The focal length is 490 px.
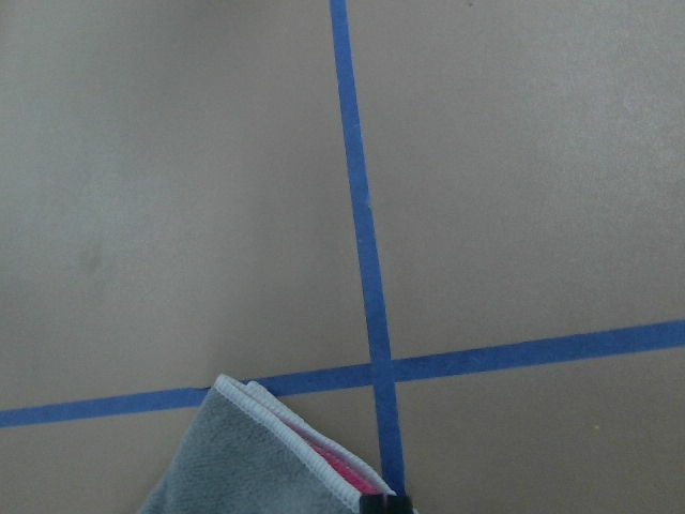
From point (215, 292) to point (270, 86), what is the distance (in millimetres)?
128

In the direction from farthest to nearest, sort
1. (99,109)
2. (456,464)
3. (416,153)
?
(99,109), (416,153), (456,464)

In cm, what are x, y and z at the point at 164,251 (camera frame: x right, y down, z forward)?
(-10.4, -0.2, 28.9)

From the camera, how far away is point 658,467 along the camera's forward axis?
0.180 metres

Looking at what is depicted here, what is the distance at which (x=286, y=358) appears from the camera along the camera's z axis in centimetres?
24.3

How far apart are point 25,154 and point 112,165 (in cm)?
8.9

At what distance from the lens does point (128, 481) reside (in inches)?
9.99

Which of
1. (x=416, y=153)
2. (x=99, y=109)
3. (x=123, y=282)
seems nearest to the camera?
(x=416, y=153)

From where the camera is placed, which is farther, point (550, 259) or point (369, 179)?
point (369, 179)

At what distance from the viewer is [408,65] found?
26.7 cm

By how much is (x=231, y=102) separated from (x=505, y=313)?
0.668ft

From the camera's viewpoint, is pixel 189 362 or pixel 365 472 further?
pixel 189 362

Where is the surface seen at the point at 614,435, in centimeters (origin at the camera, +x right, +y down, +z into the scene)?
(10.4, 6.9, 18.8)

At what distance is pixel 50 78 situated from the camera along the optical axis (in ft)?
1.228

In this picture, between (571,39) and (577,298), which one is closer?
(577,298)

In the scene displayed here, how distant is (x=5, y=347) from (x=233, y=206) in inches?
6.96

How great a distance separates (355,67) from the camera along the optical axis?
10.98 inches

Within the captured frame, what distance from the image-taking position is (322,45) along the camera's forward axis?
0.957 feet

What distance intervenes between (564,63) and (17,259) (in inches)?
13.81

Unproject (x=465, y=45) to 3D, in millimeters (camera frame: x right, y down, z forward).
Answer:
(64, -110, 259)

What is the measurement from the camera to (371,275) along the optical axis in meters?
0.240

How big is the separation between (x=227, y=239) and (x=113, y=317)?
83 mm

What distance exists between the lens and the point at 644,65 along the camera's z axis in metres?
0.224
